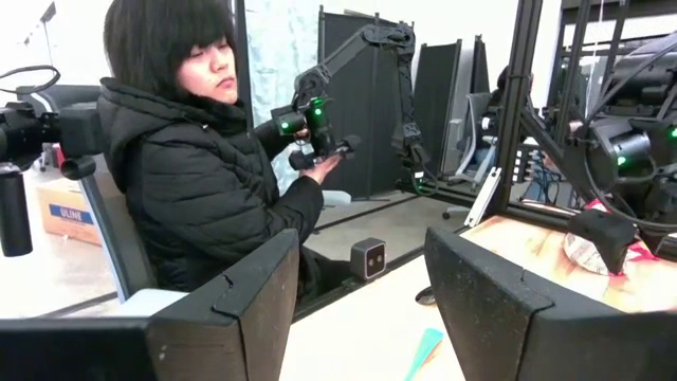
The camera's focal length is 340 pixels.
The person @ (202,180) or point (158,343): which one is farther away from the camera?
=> The person @ (202,180) is deeper.
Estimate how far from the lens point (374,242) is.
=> It's about 48.0cm away.
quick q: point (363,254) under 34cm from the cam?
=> Nope
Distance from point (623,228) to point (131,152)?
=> Roughly 66.5cm in a straight line.
